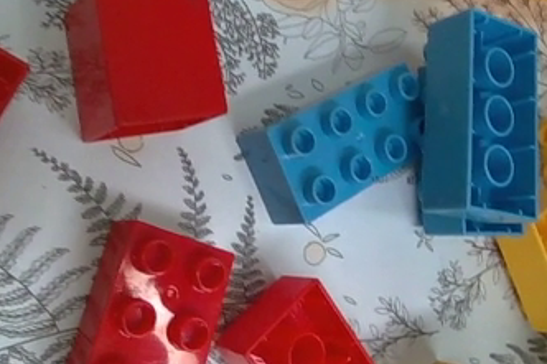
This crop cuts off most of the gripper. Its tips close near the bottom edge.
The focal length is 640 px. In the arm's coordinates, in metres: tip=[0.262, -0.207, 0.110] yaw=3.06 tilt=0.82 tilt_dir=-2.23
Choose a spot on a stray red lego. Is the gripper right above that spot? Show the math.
Stray red lego: at (155, 300)
Spot straight below the gripper: (90, 319)
Error right in the image: about 0.016 m
Error up in the image: about 0.004 m
Image right, in the arm's axes = (cos(yaw), sin(yaw)) = (cos(3.06), sin(3.06)) = (-0.997, 0.082)
Image up, in the arm's axes = (-sin(yaw), cos(yaw)) = (-0.082, -0.997)
Move = error right * image right + error up * image up = 0.016 * (-0.997, 0.082) + 0.004 * (-0.082, -0.997) = (-0.016, -0.003) m
New position = tip + move = (0.262, -0.207) + (-0.016, -0.003) = (0.246, -0.210) m
Distance to move = sqrt((-0.016)^2 + (-0.003)^2) = 0.016 m
Lined up (within 0.02 m)? 0.016 < 0.02, so yes
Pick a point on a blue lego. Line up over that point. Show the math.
Blue lego: at (312, 160)
Spot straight below the gripper: (90, 319)
Error right in the image: about 0.067 m
Error up in the image: about 0.045 m
Image right, in the arm's axes = (cos(yaw), sin(yaw)) = (cos(3.06), sin(3.06)) = (-0.997, 0.082)
Image up, in the arm's axes = (-sin(yaw), cos(yaw)) = (-0.082, -0.997)
Move = error right * image right + error up * image up = 0.067 * (-0.997, 0.082) + 0.045 * (-0.082, -0.997) = (-0.070, -0.039) m
New position = tip + move = (0.262, -0.207) + (-0.070, -0.039) = (0.192, -0.246) m
Distance to move = sqrt((-0.070)^2 + (-0.039)^2) = 0.080 m
Already lined up (within 0.02 m)? 0.080 >= 0.02, so no
